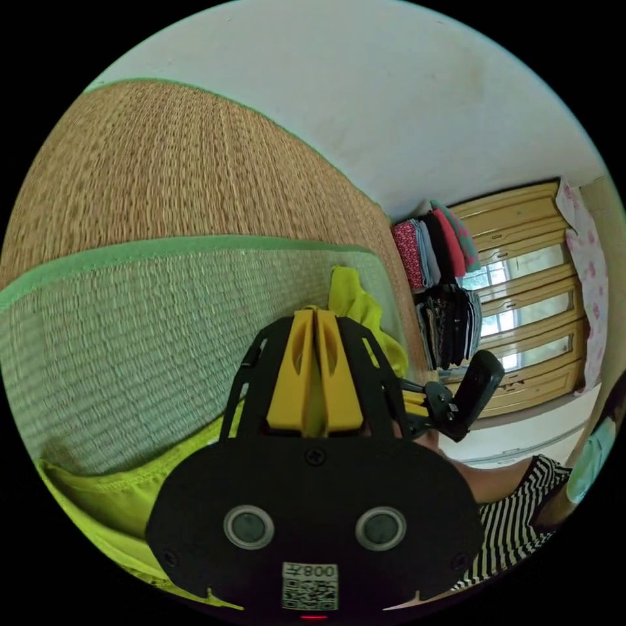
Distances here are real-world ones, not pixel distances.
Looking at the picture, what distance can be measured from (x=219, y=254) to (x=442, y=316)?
938 mm

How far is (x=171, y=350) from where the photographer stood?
0.270 ft

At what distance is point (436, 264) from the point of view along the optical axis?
2.394 feet

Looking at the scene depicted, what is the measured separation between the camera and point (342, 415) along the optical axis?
63mm

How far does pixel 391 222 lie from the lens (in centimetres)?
87.4

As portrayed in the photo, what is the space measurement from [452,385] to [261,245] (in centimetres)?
157.2

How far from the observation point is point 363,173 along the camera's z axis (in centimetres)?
45.0

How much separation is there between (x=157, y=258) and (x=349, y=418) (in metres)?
0.13

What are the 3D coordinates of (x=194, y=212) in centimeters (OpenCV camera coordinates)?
(-8.8, -7.8, 10.4)

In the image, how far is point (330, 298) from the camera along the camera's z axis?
216mm

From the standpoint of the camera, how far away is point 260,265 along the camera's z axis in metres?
0.15

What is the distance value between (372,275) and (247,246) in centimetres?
30.3

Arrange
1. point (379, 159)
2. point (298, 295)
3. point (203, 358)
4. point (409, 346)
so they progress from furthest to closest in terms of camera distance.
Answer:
1. point (409, 346)
2. point (379, 159)
3. point (298, 295)
4. point (203, 358)

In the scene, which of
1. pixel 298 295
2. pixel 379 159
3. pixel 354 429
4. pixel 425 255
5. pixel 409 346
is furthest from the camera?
pixel 425 255

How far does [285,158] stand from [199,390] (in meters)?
0.31

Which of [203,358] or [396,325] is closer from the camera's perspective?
[203,358]

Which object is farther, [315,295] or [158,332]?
[315,295]

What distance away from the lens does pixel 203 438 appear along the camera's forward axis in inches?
3.15

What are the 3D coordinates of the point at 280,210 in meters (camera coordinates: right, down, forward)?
(-0.039, -0.121, 0.182)

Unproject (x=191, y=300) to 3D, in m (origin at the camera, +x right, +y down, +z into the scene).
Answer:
(-0.075, -0.011, 0.097)

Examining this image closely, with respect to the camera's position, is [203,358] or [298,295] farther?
[298,295]

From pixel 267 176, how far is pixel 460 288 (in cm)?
101.6

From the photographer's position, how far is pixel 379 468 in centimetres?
4.2
